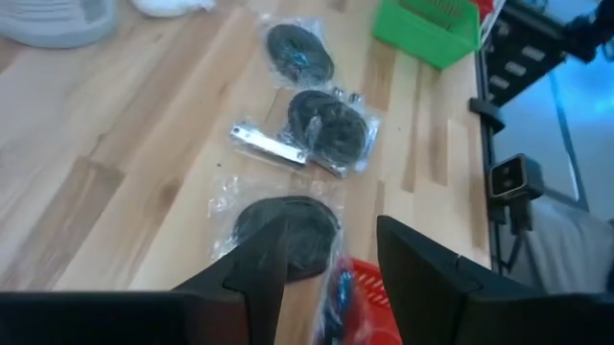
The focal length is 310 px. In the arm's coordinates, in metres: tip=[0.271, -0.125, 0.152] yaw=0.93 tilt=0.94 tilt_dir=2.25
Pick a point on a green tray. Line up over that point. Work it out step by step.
Green tray: at (432, 27)
Spot straight below the gripper: (257, 303)
Offset right in the image ~ 0.191 m
Offset up in the image ~ 0.342 m
Image right, in the arm's axes = (cos(yaw), sin(yaw)) = (cos(0.93), sin(0.93)) = (0.598, 0.802)
Image up, in the arm's axes = (-sin(yaw), cos(yaw)) = (-0.802, 0.598)
Move = offset right * image right + offset up * image up = 0.191 * (0.598, 0.802) + 0.342 * (-0.802, 0.598) = (-0.160, 0.358) m
Goal = tip + move = (0.271, -0.125) + (-0.160, 0.358) = (0.111, 0.233) m
Length of the move = sqrt((-0.160)**2 + 0.358**2) = 0.392 m
Already lined up (within 0.02 m)? 0.392 >= 0.02, so no
